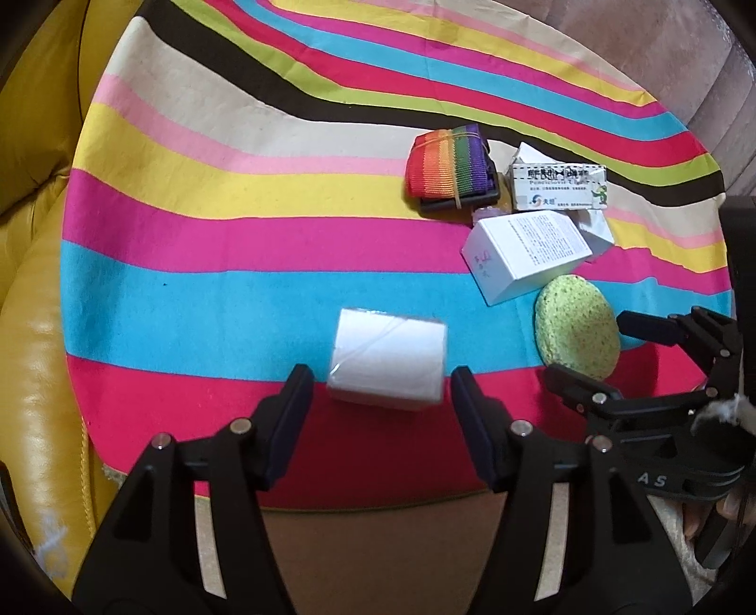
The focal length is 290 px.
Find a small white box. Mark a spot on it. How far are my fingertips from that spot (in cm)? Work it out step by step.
Where the fingertips would meet: at (381, 373), depth ≈ 13.1 cm
Small white box: at (388, 362), depth ≈ 10.9 cm
Ahead = object depth − fingertip depth = 10.9 − 13.1 = -2.2 cm
Right of the fingertips ≈ 0.2 cm
Down from the fingertips ≈ -1.0 cm
Distance = √(ahead² + right² + down²) = √((-2.2)² + 0.2² + (-1.0)²) = 2.4 cm
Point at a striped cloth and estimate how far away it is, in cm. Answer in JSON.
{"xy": [213, 293], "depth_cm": 15.1}
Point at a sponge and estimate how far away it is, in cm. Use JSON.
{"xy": [574, 333], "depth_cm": 15.6}
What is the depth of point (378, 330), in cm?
11.4
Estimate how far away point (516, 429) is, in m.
0.07
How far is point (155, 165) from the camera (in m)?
0.14
